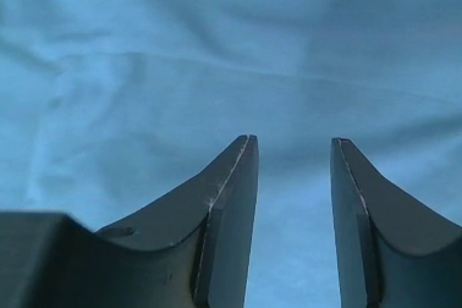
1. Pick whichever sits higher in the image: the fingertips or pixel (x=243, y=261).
the fingertips
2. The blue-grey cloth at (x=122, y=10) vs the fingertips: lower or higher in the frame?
higher
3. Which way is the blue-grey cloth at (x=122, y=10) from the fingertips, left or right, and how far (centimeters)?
left by 8.0cm
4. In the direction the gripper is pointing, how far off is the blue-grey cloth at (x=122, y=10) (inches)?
3.5in
